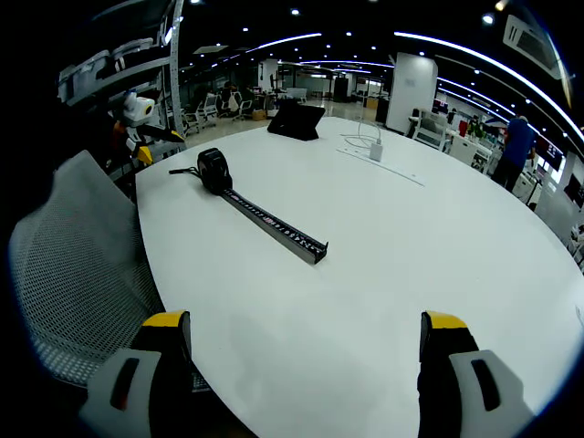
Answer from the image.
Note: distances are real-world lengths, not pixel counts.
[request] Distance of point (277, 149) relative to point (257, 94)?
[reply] 508.8 cm
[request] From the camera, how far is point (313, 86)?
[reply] 518.1 cm
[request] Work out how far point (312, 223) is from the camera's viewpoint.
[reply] 30.7 cm
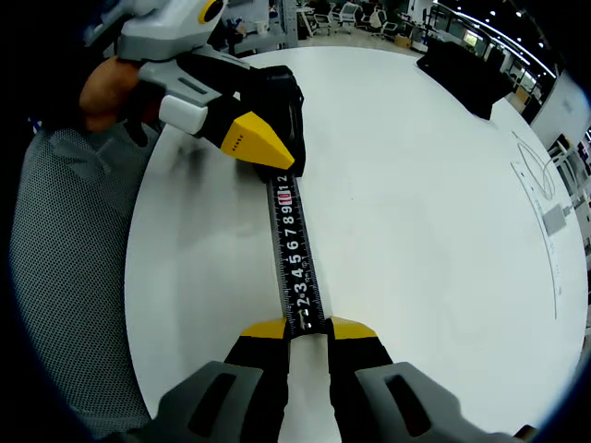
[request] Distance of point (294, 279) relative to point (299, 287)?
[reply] 0.6 cm
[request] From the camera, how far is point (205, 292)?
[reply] 13.5 cm
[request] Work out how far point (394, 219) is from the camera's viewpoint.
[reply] 14.9 cm
